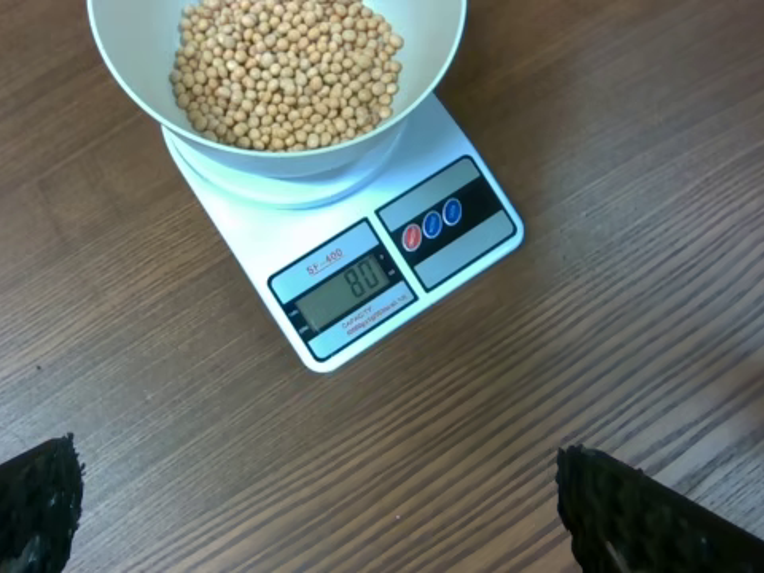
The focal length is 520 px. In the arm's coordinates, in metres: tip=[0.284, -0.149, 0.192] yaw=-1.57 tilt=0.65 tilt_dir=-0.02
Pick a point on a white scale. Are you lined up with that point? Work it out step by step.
White scale: at (406, 225)
Where the gripper would land, going straight down: (323, 415)
Offset right in the picture ≈ 0.046 m
Offset up in the picture ≈ 0.107 m
Picture right, in the arm's axes = (cos(yaw), sin(yaw)) = (cos(-1.57), sin(-1.57)) = (0.001, -1.000)
Picture up, in the arm's axes = (-sin(yaw), cos(yaw)) = (1.000, 0.001)
Move = offset right × picture right + offset up × picture up = 0.046 × (0.001, -1.000) + 0.107 × (1.000, 0.001) = (0.107, -0.046) m
New position = tip + move = (0.284, -0.149) + (0.107, -0.046) = (0.391, -0.195) m
Length of the move = √(0.107² + (-0.046)²) = 0.116 m
Lined up (within 0.02 m)? 0.116 ≥ 0.02, so no
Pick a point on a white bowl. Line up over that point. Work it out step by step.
White bowl: at (134, 24)
Where the gripper would land, going straight down: (323, 415)
Offset right in the picture ≈ -0.093 m
Offset up in the picture ≈ 0.182 m
Picture right, in the arm's axes = (cos(yaw), sin(yaw)) = (cos(-1.57), sin(-1.57)) = (0.001, -1.000)
Picture up, in the arm's axes = (-sin(yaw), cos(yaw)) = (1.000, 0.001)
Move = offset right × picture right + offset up × picture up = -0.093 × (0.001, -1.000) + 0.182 × (1.000, 0.001) = (0.182, 0.093) m
New position = tip + move = (0.284, -0.149) + (0.182, 0.093) = (0.466, -0.056) m
Length of the move = √(0.182² + 0.093²) = 0.204 m
Already lined up (within 0.02 m)? 0.204 ≥ 0.02, so no
